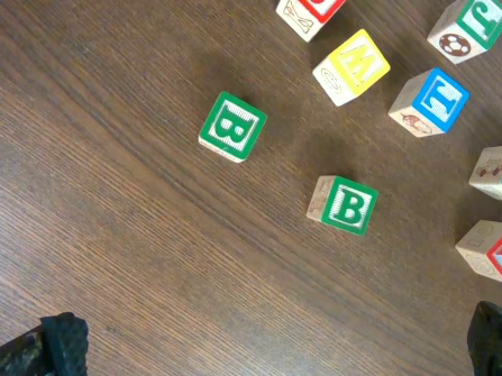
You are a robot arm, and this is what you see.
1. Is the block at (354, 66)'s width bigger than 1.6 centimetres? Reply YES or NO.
YES.
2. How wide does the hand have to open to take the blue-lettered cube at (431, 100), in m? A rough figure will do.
0.04 metres.
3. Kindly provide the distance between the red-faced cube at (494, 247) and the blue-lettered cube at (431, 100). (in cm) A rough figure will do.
11 centimetres.
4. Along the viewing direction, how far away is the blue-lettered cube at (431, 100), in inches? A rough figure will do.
9 inches.
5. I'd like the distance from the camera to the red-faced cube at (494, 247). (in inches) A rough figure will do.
9 inches.
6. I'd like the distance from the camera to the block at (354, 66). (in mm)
216 millimetres.
